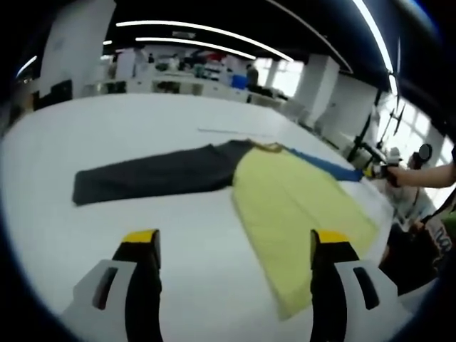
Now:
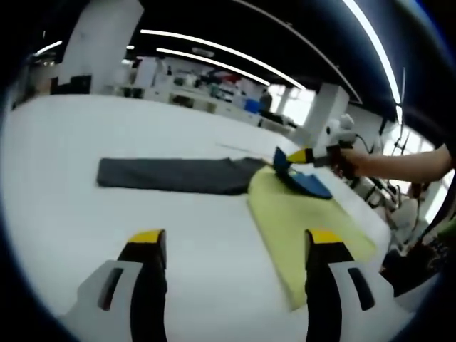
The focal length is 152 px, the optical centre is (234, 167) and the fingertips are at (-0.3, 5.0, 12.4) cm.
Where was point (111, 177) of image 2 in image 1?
[87, 193]
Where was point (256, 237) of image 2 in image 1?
[242, 236]
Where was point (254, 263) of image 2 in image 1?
[243, 266]
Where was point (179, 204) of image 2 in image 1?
[158, 211]
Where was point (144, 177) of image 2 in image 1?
[122, 185]
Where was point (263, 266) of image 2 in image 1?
[252, 270]
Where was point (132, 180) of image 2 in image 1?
[109, 191]
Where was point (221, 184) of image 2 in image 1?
[204, 178]
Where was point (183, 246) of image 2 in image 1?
[168, 252]
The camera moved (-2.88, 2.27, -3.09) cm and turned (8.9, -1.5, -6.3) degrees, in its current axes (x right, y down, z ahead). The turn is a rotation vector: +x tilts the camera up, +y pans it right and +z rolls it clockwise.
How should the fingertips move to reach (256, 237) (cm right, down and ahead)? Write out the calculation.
In image 1: (242, 236)
Lens distortion: small
With the camera's turn undone = (242, 236) rotated by (-8.9, 1.5, 6.3) degrees = (237, 268)
Disparity in y = 268 - 237 = 31 px
Pixels from centre = 268 - 167 = 101 px
Depth = (focal length * move down - pixels from centre * move ahead) / disparity = (152 * 2.27 - 101 * (-3.09)) / 31 = (345.04 - (-312.09)) / 31 = 657.13 / 31 = 21.2 cm
Right of the camera ≈ 3.5 cm
Down from the camera ≈ 10.6 cm
From the fingertips = (right, down, depth) - fingertips = (3.5, 10.6, 21.2) - (-0.3, 5.0, 12.4) = (3.8, 5.6, 8.8) cm
Would the fingertips close on that exact spot? no
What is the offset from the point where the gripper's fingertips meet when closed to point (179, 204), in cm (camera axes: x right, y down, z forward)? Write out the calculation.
In image 1: (158, 211)
Lens distortion: too large to triangulate
Depth by eye ≈ 21.6 cm
Right of the camera ≈ -8.3 cm
Down from the camera ≈ 5.7 cm
From the fingertips = (right, down, depth) - fingertips = (-8.3, 5.7, 21.6) - (-0.3, 5.0, 12.4) = (-8.0, 0.7, 9.2) cm
Would the fingertips close on that exact spot? no
